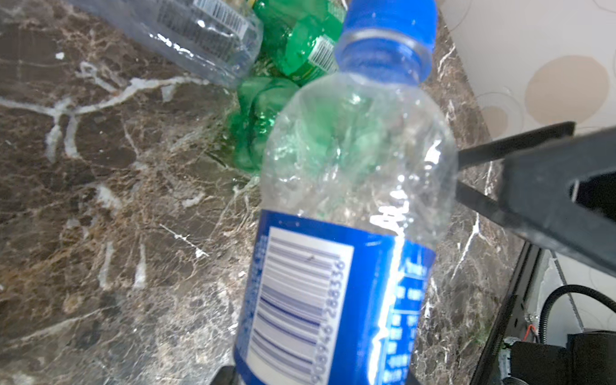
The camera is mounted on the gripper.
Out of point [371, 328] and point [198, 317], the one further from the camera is point [198, 317].
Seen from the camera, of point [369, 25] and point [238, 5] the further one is point [238, 5].
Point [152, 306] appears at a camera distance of 172 mm.
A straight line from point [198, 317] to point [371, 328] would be 152 mm long.
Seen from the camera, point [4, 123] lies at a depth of 154 mm.
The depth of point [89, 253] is 161 mm.
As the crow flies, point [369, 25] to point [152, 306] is 171 mm.
